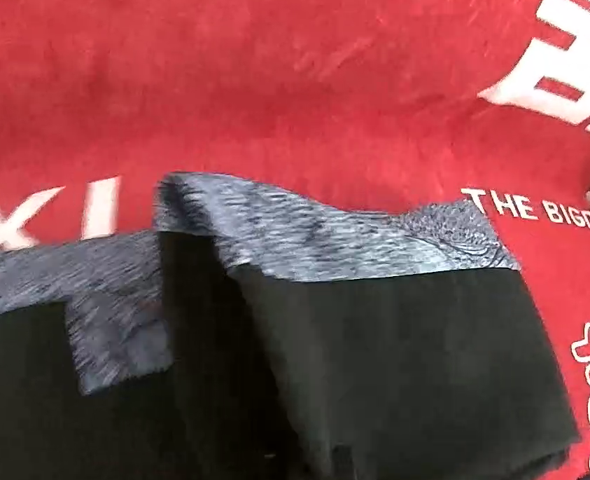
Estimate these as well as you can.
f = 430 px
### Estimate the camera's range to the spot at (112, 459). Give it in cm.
Around 14.5 cm.

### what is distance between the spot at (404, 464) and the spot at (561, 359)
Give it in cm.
20.9 cm or so.

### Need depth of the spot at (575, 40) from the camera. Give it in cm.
Around 25.4 cm.

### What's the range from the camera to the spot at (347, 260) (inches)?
The depth is 6.6 in.

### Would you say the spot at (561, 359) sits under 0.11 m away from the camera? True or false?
False.

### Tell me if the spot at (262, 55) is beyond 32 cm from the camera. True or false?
False.

